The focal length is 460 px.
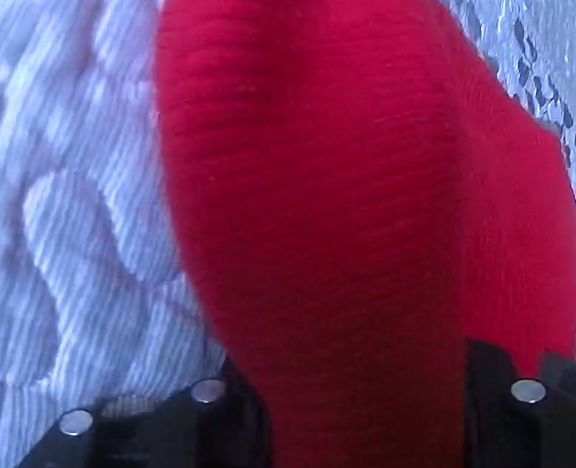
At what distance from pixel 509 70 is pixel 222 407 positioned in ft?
0.887

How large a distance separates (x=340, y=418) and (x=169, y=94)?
6.6 centimetres

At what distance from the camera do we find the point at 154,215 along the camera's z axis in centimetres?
9.2

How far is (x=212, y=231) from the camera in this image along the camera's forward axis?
0.079 m

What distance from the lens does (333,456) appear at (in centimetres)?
7.9

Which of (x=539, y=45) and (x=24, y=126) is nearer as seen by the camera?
(x=24, y=126)

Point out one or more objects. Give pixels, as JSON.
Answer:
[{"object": "red knit garment", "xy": [337, 157]}]

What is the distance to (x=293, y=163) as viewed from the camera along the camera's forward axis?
0.262 ft

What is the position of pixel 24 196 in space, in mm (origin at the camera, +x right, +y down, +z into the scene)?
(-49, -5, 73)

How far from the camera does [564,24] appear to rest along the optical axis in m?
0.349

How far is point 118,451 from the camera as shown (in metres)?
0.073

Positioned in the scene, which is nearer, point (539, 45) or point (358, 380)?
point (358, 380)

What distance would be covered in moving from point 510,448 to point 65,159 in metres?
0.097

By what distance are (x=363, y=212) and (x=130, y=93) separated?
0.053 m

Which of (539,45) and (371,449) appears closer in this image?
(371,449)

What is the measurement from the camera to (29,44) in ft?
0.232

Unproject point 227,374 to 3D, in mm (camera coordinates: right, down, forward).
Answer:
(-13, 29, 93)

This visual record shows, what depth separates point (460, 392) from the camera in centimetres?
8.2
